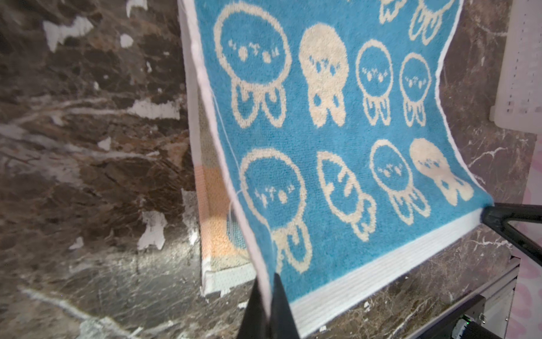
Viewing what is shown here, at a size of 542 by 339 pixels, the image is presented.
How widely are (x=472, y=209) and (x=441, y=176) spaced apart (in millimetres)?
36

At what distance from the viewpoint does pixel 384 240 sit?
145mm

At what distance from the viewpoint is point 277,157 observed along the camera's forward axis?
12.8 centimetres

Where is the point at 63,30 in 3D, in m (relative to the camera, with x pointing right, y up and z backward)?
(-0.098, 0.062, -0.092)

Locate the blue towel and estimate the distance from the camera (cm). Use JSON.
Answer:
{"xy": [327, 132], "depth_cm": 14.9}

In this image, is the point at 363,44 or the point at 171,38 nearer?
the point at 171,38

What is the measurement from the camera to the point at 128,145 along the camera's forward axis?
0.109 meters

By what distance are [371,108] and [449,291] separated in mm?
355

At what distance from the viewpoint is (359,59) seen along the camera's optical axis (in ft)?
0.537

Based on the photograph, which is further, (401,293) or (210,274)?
(401,293)

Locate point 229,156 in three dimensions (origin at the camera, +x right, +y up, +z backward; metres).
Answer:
(-0.023, 0.007, -0.110)

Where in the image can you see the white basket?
[527,56]

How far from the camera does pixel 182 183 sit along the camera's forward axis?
124 millimetres

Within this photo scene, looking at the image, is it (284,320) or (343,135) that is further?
(343,135)

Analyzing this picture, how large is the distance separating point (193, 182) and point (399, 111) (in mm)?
193

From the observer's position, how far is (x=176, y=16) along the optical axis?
11.1cm

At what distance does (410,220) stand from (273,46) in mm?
158

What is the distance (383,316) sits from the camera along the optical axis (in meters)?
0.252

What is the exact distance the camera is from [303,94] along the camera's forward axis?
140 mm
